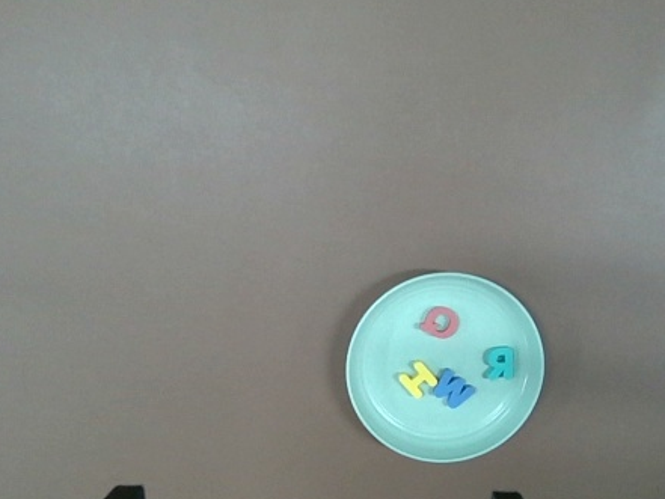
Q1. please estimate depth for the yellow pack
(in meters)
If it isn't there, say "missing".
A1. missing

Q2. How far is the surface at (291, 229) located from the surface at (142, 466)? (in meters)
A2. 0.307

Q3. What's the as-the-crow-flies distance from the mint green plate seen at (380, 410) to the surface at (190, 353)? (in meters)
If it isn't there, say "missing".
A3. 0.207

